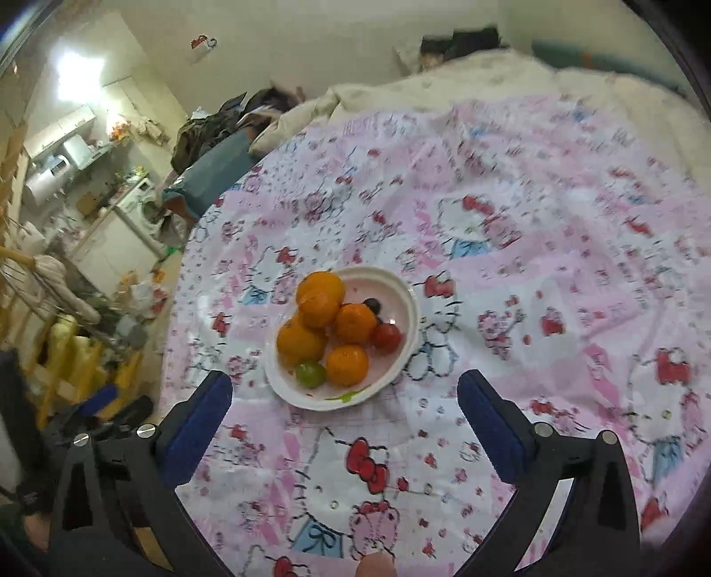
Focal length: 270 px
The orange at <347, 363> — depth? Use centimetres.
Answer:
The camera is 27.2 centimetres from the orange at <347, 363>.
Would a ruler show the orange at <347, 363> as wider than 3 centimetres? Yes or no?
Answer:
yes
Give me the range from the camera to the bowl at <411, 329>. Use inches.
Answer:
Looks like 10.9 inches.
